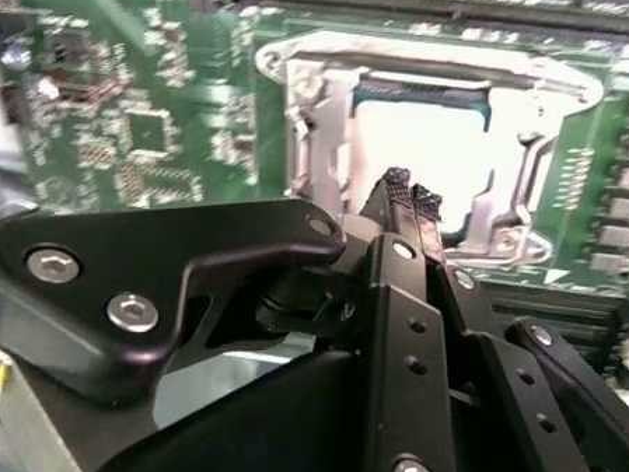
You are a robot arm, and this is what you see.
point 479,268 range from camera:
197 mm
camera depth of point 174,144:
198 mm
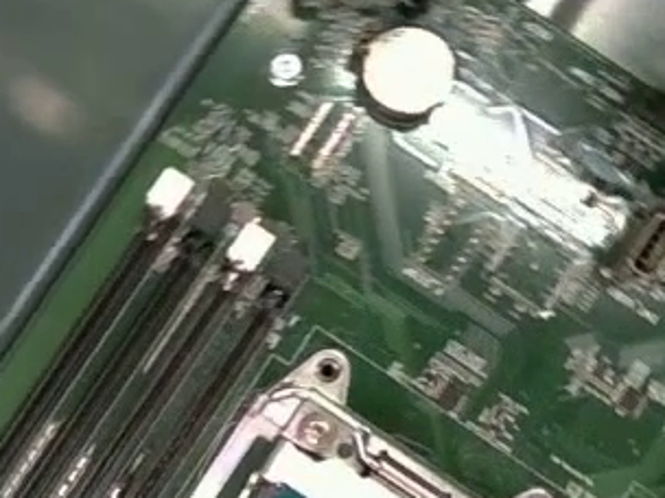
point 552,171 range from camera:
206 mm
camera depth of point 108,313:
189 mm
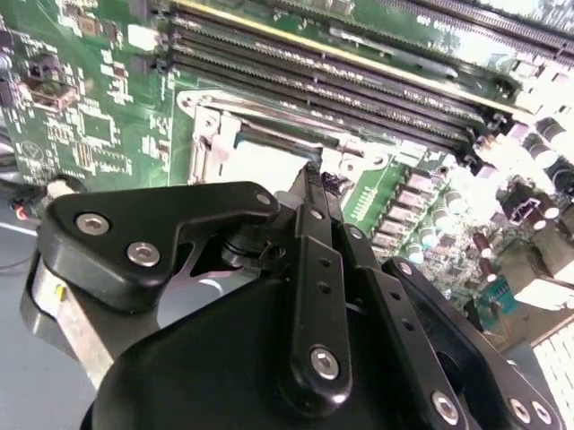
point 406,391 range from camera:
66 mm
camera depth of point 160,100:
166 mm
